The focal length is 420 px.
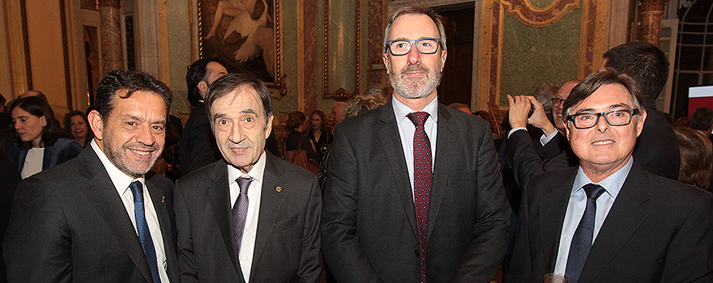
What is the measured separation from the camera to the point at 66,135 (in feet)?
12.1

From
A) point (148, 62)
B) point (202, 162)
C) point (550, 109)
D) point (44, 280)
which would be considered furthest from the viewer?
point (148, 62)

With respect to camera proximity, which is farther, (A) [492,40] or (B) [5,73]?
(A) [492,40]

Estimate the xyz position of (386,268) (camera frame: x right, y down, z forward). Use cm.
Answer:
(12, 52, 171)

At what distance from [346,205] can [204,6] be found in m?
5.54

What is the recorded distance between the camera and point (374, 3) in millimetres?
8500

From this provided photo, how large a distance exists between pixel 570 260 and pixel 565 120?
0.52 meters

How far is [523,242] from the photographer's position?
5.45ft

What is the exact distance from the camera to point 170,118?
477cm

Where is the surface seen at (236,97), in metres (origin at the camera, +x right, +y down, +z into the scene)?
(-0.48, -0.18, 1.68)

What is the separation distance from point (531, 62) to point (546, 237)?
245 inches

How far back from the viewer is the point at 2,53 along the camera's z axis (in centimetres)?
592

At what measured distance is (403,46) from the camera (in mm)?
1719

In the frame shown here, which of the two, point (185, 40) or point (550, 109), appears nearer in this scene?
point (550, 109)

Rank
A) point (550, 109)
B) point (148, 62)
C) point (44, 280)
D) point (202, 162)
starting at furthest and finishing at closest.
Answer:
1. point (148, 62)
2. point (550, 109)
3. point (202, 162)
4. point (44, 280)

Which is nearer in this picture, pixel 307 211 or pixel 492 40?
pixel 307 211

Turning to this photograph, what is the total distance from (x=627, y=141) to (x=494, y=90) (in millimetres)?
6303

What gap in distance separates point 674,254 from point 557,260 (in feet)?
1.16

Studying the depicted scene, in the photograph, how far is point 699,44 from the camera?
8484mm

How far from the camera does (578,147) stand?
1.52 m

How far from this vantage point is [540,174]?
6.15ft

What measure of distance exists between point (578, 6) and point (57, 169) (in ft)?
24.1

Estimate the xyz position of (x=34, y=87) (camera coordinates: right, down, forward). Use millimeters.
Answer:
(-4879, -816, 6324)
